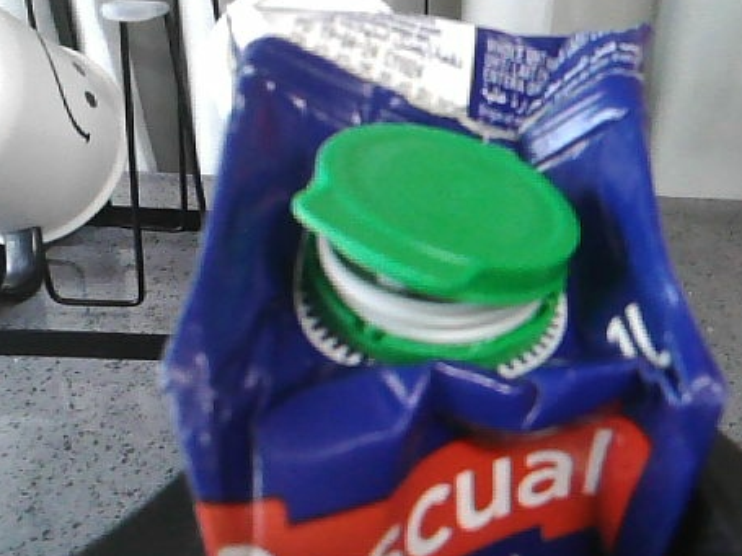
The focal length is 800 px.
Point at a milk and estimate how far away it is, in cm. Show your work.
Location: (447, 413)
Edge pixels: (175, 330), (700, 330)
Apparent span = 700 - 175 = 525 px
True span ~ 4.6 cm
Distance = focal length * true span / apparent span = 800 * 4.6 / 525 = 7.0 cm
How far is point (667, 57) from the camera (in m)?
0.52
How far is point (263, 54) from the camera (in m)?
0.09
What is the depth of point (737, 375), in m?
0.38
